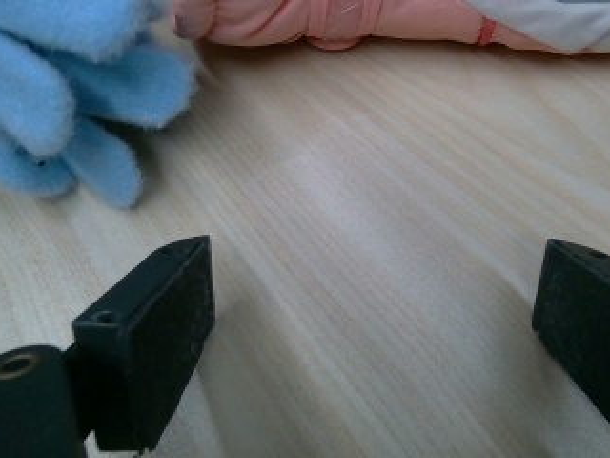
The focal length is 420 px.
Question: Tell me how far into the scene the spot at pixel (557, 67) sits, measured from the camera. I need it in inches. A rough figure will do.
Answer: 6 inches.

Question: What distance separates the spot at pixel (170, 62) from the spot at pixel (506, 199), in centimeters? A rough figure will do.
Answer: 10 centimeters.

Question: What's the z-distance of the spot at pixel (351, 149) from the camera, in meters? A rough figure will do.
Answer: 0.13 meters.

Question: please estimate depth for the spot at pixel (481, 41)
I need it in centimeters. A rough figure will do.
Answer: 14 centimeters.

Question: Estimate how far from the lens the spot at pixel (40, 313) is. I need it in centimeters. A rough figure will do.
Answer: 11 centimeters.

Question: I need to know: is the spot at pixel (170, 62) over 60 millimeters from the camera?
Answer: Yes.

